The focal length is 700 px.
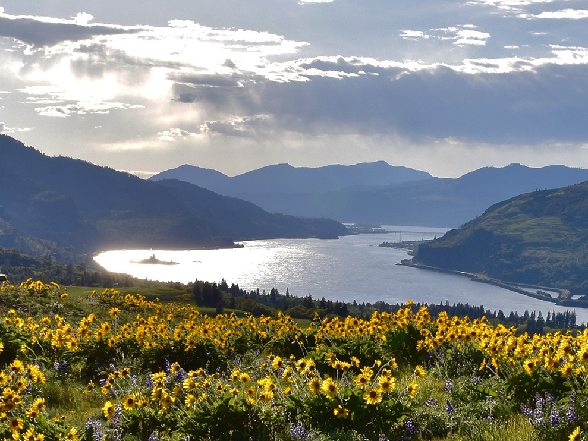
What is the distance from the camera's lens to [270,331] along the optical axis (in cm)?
1430

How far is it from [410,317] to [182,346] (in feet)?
13.6

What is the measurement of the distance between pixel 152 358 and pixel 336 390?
18.6 ft

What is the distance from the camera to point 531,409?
7.22 meters

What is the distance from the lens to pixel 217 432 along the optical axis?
7845 mm

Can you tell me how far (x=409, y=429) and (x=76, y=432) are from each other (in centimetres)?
350

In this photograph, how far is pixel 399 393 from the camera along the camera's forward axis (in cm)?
844

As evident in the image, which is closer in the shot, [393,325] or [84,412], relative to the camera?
[84,412]

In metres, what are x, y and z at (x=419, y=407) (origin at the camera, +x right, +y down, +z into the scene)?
(1.53, 2.27, 8.24)

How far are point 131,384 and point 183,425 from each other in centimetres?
239

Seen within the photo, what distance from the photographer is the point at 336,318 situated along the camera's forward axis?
48.3 ft

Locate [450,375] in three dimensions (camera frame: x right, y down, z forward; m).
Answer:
(2.47, 2.45, 10.63)

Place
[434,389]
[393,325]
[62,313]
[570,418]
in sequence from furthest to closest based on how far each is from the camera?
[62,313] → [393,325] → [434,389] → [570,418]

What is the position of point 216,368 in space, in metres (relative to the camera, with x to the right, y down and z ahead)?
(-1.30, 2.61, 12.47)

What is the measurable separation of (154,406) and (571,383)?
4821 millimetres

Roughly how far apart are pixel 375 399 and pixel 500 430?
1.39m

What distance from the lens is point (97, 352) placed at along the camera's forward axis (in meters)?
13.2

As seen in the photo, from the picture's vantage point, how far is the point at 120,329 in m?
13.9

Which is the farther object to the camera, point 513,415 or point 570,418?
point 513,415

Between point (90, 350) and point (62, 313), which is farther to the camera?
point (62, 313)

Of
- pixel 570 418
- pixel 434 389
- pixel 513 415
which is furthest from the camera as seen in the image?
pixel 434 389

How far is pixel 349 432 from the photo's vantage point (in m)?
7.44

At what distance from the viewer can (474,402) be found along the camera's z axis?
8.45 meters
